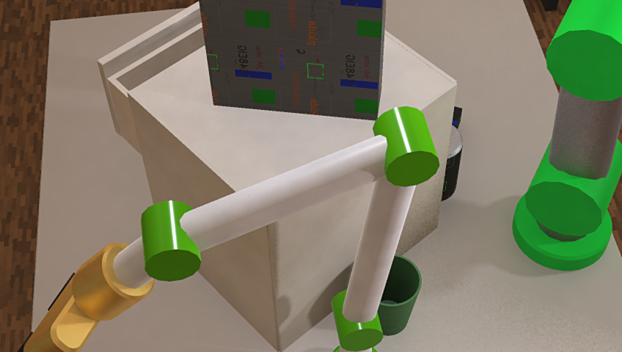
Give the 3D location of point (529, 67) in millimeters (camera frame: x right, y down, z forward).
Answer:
(370, -183, 1676)

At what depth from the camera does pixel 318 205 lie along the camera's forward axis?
1170 mm

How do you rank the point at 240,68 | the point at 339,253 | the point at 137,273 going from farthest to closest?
the point at 339,253 > the point at 240,68 > the point at 137,273

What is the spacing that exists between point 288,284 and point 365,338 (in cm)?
12.1

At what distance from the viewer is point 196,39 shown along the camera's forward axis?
53.78 inches

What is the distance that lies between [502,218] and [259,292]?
42.0 cm

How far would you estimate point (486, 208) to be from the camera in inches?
58.78

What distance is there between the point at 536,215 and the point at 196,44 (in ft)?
1.73

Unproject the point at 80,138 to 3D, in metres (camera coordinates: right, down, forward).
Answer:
(-0.371, -0.060, 1.595)

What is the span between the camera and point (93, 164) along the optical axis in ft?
5.12

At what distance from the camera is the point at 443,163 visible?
1.35 meters

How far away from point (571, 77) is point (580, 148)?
0.446ft

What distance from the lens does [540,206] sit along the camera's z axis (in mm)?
1349

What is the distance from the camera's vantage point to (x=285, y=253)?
1184 mm

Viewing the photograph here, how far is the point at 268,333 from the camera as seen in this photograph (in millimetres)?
1333

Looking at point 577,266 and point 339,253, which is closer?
point 339,253

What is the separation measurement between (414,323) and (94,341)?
0.44 metres

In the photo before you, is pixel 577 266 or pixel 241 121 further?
pixel 577 266

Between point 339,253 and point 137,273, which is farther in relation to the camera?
point 339,253

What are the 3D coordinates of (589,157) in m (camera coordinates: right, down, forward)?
(0.356, -0.024, 1.267)

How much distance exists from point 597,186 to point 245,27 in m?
0.52

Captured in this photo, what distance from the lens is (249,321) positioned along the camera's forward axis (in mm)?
1373

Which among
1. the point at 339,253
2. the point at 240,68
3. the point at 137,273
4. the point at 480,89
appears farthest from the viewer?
the point at 480,89
